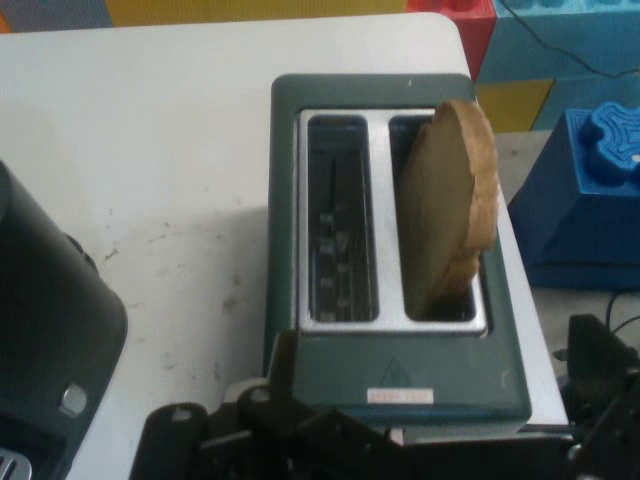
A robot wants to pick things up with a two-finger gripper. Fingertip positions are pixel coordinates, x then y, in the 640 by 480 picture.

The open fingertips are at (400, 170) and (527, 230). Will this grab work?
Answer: Yes

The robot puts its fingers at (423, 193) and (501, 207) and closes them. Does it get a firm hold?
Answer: Yes

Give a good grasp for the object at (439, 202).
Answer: [[422, 183], [502, 184]]

